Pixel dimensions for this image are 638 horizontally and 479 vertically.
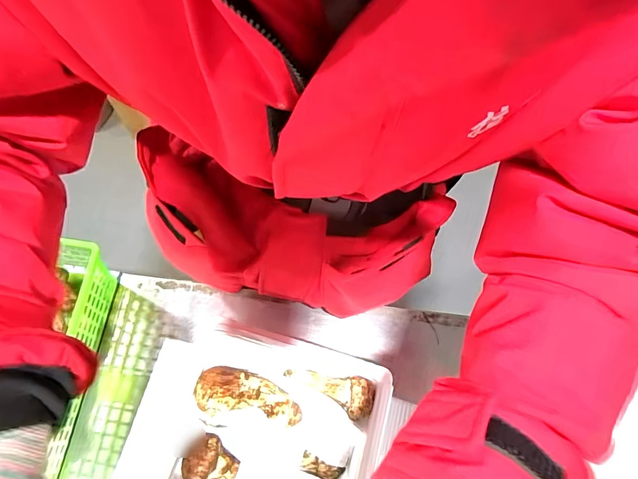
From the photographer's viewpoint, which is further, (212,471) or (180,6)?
(212,471)

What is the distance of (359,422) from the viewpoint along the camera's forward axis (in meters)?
0.41

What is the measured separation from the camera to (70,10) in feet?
0.58

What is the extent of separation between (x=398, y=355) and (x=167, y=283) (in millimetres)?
366

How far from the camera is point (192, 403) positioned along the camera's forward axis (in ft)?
1.74

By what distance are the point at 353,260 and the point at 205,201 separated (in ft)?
0.53

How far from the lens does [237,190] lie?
0.38m

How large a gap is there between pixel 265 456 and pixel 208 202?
0.29 metres

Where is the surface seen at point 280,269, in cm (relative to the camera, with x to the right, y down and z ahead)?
(-4.3, 3.6, 43.5)

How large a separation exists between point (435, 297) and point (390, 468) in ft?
3.08

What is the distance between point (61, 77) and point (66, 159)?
0.351 feet

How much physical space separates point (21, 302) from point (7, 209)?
0.217 feet

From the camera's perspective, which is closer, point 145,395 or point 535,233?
point 535,233

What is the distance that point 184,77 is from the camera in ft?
0.63

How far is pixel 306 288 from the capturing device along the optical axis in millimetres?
461

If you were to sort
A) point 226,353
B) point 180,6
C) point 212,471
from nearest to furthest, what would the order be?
point 180,6
point 212,471
point 226,353

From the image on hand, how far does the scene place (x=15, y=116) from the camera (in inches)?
10.19

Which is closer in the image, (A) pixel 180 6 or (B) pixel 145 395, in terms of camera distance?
(A) pixel 180 6

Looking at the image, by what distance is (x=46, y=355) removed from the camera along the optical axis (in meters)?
0.21

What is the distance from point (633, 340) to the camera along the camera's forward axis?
0.775 ft

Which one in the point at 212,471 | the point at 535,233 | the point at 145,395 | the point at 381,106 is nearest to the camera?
the point at 381,106

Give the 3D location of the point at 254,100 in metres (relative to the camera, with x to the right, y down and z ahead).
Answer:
(-0.029, -0.061, 0.178)

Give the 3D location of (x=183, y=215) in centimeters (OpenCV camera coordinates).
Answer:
(-14.4, -2.4, 40.8)
